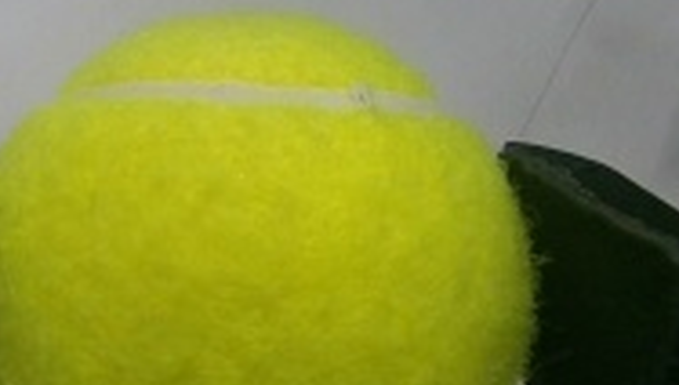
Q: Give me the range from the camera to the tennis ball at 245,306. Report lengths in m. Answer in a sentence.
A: Measured from the camera, the tennis ball at 245,306 is 0.058 metres away.
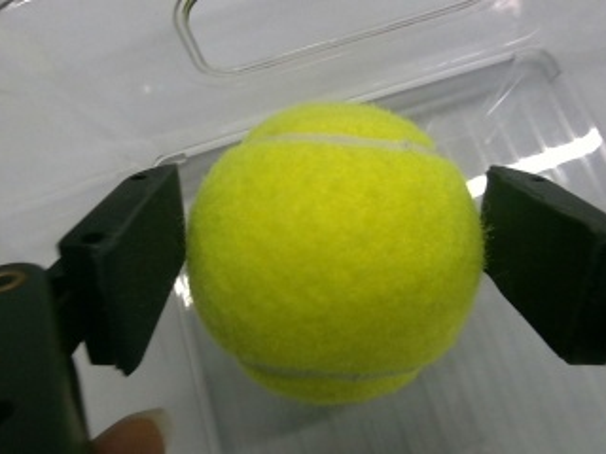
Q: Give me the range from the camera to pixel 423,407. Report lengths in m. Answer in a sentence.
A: Measured from the camera, pixel 423,407 is 0.117 metres away.
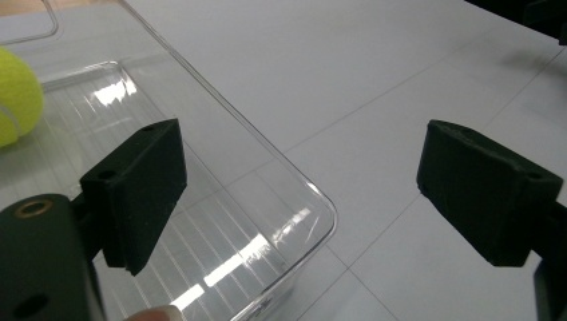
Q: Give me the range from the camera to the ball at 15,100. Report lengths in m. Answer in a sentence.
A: Measured from the camera, the ball at 15,100 is 0.167 metres away.
